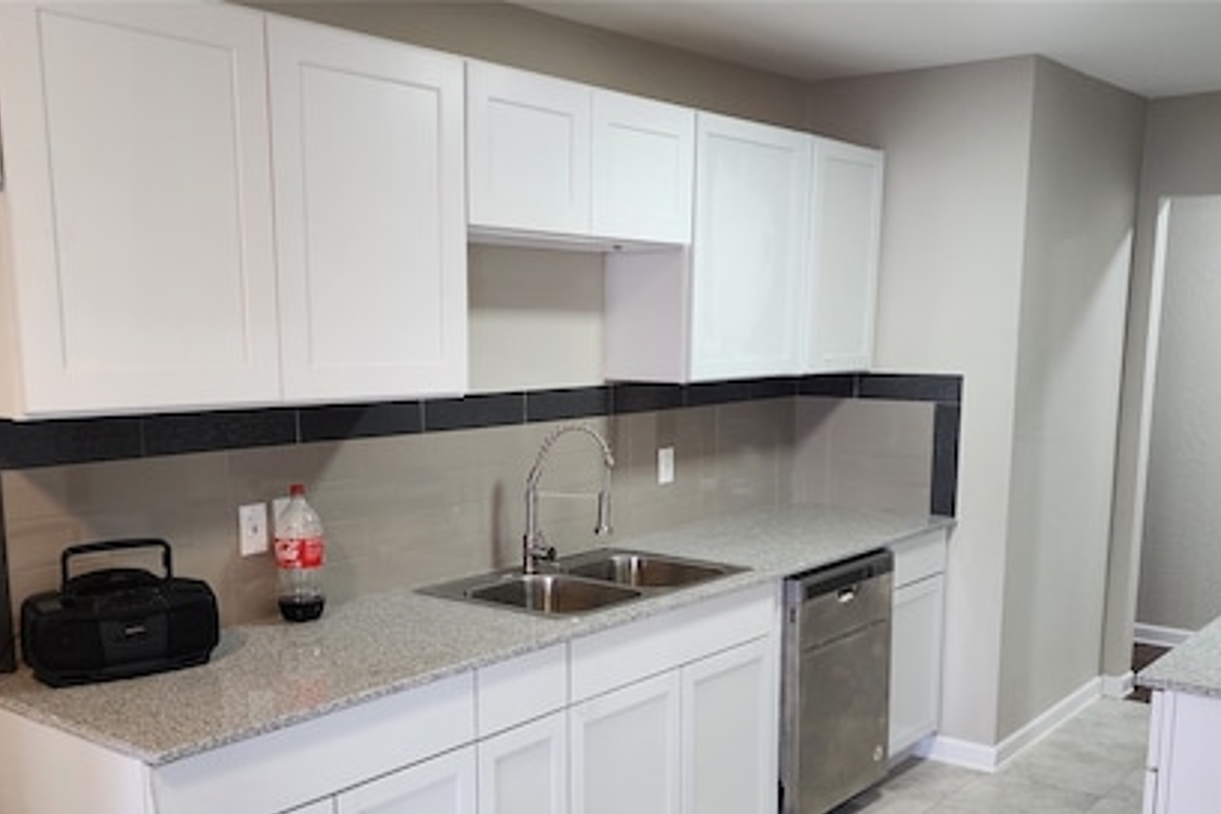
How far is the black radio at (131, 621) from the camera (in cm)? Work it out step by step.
Edges: (19, 611), (219, 611)
Actual size ≈ 37.5 cm
Apparent size = 219 - 19 = 200 px
Focal length ≈ 1230 px
Depth = focal length · actual size / apparent size = 1230 · 37.5 / 200 = 230.6 cm
